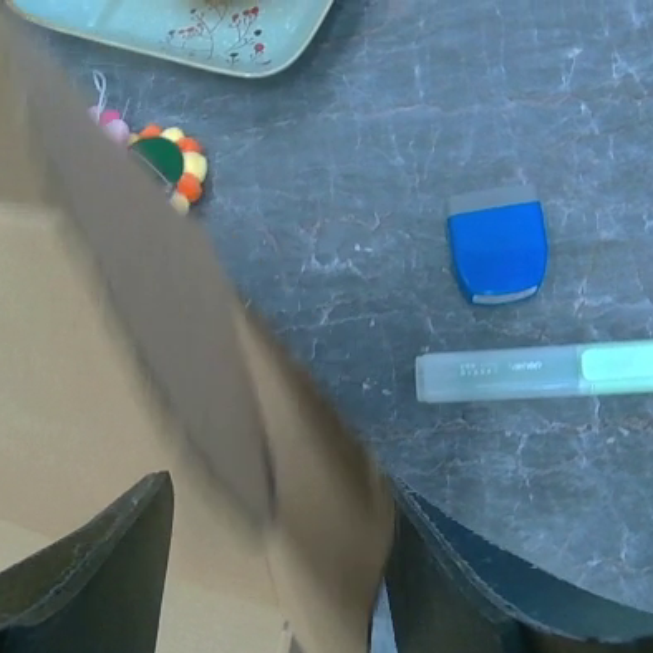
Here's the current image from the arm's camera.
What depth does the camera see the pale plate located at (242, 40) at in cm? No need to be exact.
37 cm

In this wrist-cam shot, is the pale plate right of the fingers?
no

